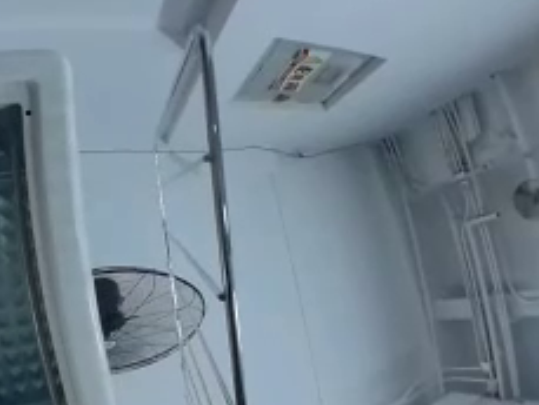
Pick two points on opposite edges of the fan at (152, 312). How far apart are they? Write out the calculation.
True size ≈ 35.6 cm
Opposite edges: (144, 269), (162, 359)
Size in the image = √((162 - 144)² + (359 - 269)²) = 92 px
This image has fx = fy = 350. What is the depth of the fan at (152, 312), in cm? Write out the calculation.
Depth = focal length × true size / size in the image = 350 × 35.6 / 92 = 135.4 cm
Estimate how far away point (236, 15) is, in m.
0.998
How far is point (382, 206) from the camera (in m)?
2.421
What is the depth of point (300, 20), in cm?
107.1
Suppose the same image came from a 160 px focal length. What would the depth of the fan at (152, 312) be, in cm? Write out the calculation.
Depth = focal length × true size / size in the image = 160 × 35.6 / 92 = 61.9 cm
